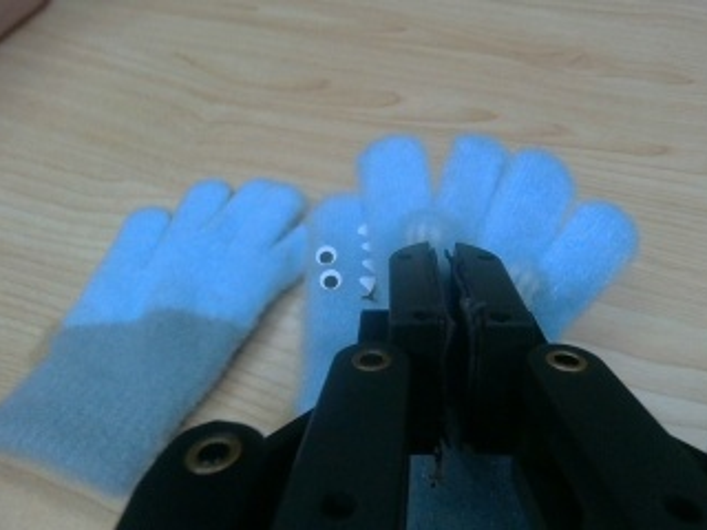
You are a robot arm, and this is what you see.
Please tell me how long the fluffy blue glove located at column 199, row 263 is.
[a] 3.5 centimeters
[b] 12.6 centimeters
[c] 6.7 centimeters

b

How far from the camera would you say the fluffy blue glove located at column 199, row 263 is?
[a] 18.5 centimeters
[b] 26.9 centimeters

a

